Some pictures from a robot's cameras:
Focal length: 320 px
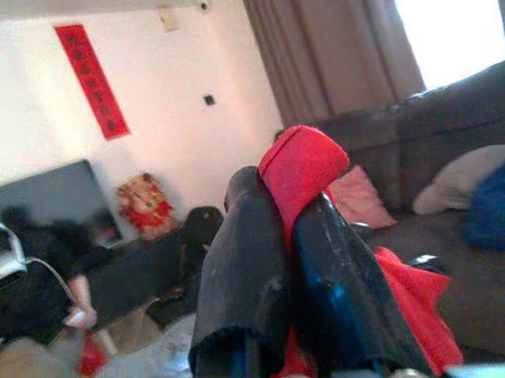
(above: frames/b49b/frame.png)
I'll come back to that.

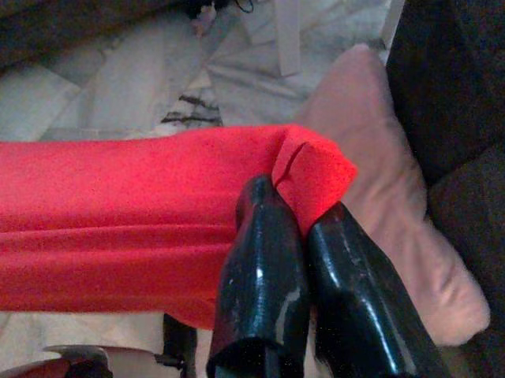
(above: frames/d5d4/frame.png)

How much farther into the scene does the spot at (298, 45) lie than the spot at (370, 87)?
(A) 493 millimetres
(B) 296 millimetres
(B) 296 millimetres
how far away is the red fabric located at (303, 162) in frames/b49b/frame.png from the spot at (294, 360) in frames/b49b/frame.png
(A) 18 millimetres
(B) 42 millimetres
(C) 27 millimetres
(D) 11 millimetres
(B) 42 millimetres
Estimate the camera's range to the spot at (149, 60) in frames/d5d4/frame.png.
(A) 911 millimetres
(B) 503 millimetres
(A) 911 millimetres
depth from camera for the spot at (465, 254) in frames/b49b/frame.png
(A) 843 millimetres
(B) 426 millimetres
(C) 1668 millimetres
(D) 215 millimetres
(A) 843 millimetres
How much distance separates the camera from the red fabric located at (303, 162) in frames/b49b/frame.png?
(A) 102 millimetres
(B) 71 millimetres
(B) 71 millimetres
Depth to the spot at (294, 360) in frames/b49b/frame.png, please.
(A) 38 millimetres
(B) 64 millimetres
(B) 64 millimetres
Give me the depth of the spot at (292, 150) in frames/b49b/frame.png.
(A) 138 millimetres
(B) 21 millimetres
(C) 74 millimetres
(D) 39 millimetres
(C) 74 millimetres
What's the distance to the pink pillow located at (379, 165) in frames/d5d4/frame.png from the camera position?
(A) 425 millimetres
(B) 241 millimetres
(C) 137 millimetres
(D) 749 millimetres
(A) 425 millimetres
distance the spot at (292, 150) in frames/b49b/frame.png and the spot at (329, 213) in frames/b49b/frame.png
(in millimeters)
18 millimetres
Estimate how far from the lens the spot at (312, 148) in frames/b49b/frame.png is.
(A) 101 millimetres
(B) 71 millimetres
(B) 71 millimetres
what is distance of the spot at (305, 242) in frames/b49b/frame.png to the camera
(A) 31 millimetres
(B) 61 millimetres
(B) 61 millimetres
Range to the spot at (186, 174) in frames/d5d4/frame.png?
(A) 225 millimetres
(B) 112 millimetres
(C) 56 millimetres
(B) 112 millimetres
